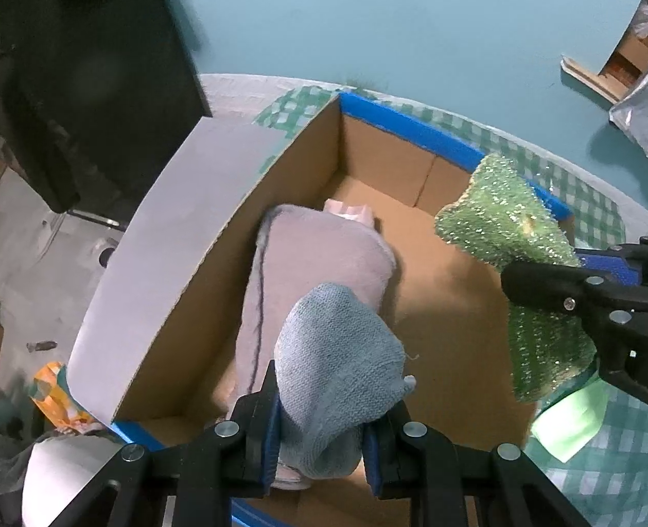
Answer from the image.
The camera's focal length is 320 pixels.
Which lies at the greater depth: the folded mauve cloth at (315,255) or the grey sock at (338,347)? the folded mauve cloth
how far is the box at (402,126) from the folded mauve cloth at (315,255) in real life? 0.130 meters
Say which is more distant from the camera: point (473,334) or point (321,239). point (473,334)
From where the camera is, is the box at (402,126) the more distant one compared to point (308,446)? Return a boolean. true
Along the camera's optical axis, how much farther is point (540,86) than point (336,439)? 0.480 meters
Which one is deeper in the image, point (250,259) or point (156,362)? point (250,259)
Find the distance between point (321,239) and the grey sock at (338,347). 0.148 meters
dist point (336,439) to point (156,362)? 0.141 meters
